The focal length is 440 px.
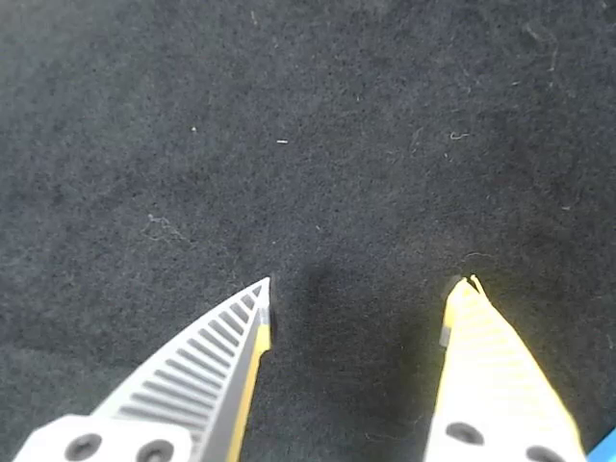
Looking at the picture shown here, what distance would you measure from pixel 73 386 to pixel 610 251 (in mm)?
188

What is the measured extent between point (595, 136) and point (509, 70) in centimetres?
3.6

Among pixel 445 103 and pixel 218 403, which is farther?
pixel 445 103

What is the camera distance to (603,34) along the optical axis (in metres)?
0.138

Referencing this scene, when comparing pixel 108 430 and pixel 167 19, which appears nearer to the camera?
pixel 108 430

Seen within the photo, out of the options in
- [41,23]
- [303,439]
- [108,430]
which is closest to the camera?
[108,430]

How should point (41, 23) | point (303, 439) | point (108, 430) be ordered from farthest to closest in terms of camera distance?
point (303, 439) → point (41, 23) → point (108, 430)

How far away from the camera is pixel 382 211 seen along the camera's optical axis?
0.144 metres

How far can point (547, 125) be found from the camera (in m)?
0.142

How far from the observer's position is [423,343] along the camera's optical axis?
151 millimetres

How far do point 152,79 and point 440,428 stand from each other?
0.123 metres

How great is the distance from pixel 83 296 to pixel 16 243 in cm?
2.7

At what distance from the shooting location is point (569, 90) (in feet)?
0.461

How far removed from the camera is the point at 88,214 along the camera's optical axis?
0.466ft

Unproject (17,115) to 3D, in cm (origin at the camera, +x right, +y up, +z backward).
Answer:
(-8.8, 3.5, -13.8)

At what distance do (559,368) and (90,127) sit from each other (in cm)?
17.7

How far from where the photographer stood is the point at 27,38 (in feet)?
0.442

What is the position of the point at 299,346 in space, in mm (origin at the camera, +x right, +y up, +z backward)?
(1, -41, -150)

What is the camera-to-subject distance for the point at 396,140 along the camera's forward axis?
5.55 inches

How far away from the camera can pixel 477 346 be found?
0.339 ft

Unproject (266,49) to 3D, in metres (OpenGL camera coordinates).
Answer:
(-0.010, 0.055, -0.137)

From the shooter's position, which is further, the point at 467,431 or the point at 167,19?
the point at 167,19

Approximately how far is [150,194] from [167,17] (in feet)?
0.180
